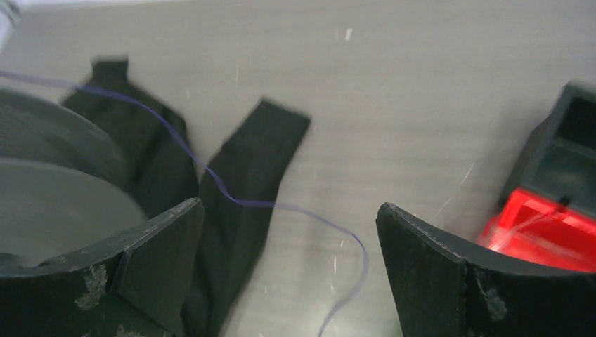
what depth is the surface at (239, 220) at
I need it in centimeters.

37.5 centimeters

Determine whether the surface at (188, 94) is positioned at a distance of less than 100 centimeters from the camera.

yes

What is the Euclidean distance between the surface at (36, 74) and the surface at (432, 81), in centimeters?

69.7 centimeters

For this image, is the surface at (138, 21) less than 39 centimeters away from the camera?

no

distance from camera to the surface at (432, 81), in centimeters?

39.9 centimeters

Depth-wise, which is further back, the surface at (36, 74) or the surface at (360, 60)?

the surface at (36, 74)

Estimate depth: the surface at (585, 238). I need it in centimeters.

25.2 centimeters

